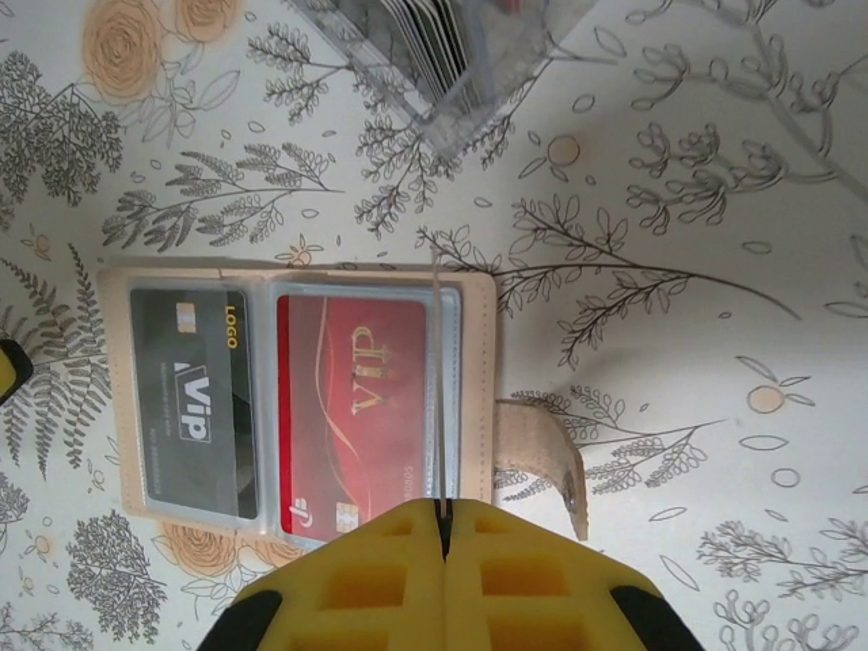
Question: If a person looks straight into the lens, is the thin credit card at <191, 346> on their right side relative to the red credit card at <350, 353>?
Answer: yes

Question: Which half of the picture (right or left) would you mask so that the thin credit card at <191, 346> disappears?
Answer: left

